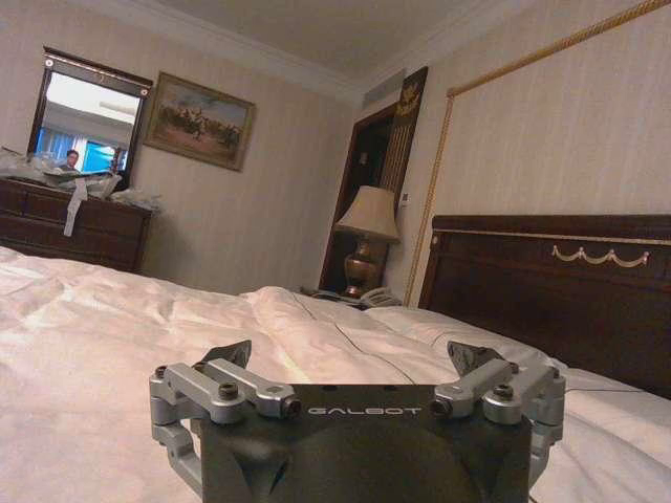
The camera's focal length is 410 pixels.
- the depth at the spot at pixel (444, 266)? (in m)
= 2.20
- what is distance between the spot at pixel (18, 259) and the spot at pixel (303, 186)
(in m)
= 2.70
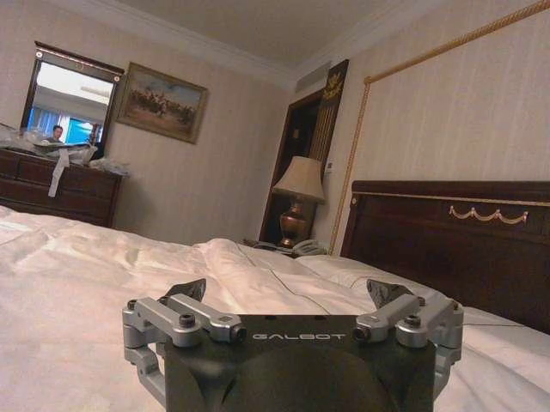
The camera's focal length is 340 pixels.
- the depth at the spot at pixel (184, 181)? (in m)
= 3.68
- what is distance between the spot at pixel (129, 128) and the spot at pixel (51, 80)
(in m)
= 0.78
